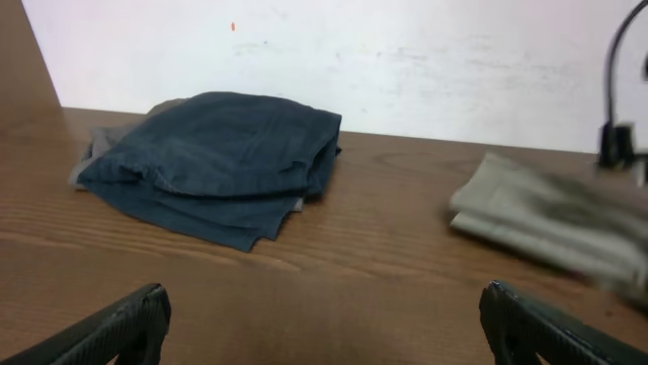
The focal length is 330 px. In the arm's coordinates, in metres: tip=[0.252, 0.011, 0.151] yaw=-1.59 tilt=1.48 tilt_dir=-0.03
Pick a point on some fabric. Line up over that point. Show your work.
Fabric: pixel (213, 168)
Going straight down, the gripper lands: below the image
Offset right in the image ~ -0.123 m
Offset up in the image ~ 0.277 m
Image right, in the arm's axes = (cos(yaw), sin(yaw)) = (cos(-1.59), sin(-1.59)) = (-0.019, -1.000)
Image up, in the arm's axes = (-sin(yaw), cos(yaw)) = (1.000, -0.019)
Move = offset right * image right + offset up * image up = -0.123 * (-0.019, -1.000) + 0.277 * (1.000, -0.019) = (0.279, 0.118) m
Target = tip + move = (0.252, 0.011) + (0.279, 0.118) = (0.531, 0.129) m
Distance to move = sqrt(0.279**2 + 0.118**2) = 0.303 m
Lined up to begin with (within 0.02 m)? 0.303 >= 0.02, so no
